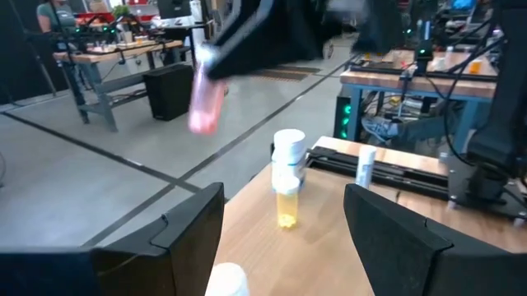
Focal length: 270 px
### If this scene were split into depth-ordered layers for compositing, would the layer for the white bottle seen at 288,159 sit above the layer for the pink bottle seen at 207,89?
No.

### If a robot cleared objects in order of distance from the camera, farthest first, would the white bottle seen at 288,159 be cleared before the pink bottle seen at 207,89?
Yes.

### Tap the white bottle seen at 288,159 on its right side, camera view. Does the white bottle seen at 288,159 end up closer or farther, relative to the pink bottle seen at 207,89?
Closer.

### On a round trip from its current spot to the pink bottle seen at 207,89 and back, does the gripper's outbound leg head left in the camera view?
Yes.

